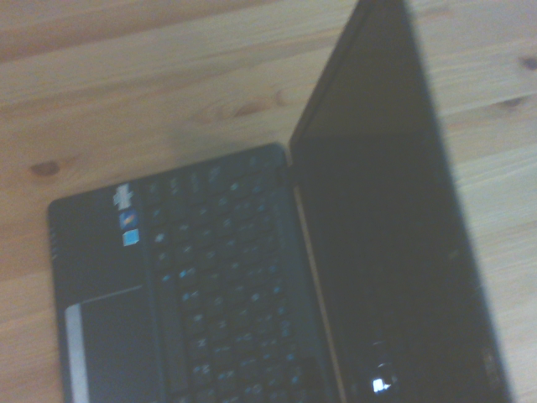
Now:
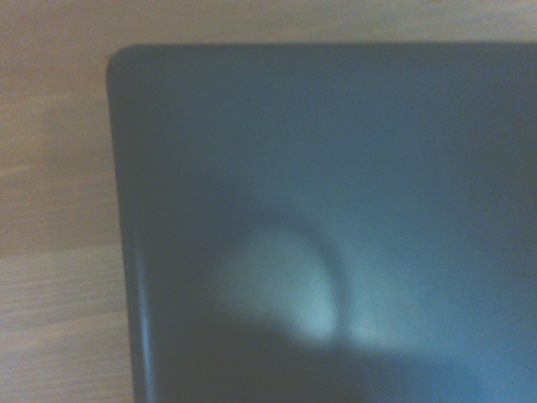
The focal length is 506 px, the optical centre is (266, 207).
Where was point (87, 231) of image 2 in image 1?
[11, 276]
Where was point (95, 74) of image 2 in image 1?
[16, 194]
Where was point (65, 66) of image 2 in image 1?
out of view
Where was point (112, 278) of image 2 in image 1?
[26, 300]
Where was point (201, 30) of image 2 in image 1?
[74, 166]
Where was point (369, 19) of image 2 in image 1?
[161, 154]
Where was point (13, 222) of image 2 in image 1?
out of view
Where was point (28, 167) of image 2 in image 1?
out of view
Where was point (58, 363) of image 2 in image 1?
out of view
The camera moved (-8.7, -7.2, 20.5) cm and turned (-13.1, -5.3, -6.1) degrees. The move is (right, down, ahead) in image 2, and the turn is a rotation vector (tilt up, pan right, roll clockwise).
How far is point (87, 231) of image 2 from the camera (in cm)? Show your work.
Same point in image 1: (11, 276)
Lens distortion: small
Corrected for the turn = (11, 276) rotated by (13.1, 5.3, 6.1) degrees = (68, 135)
Shift in y = 135 - 231 = -96 px
Pixels from centre = 135 - 207 = -72 px
Depth = (focal length * move down - pixels from centre * move ahead) / shift = (506 * (-7.2) - (-72) * 20.5) / (-96) = (-3643.2 - (-1476)) / (-96) = -2167.2 / (-96) = 22.6 cm
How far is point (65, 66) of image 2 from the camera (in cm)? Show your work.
Same point in image 1: out of view, so can't triangulate
Estimated depth ~ 23.5 cm
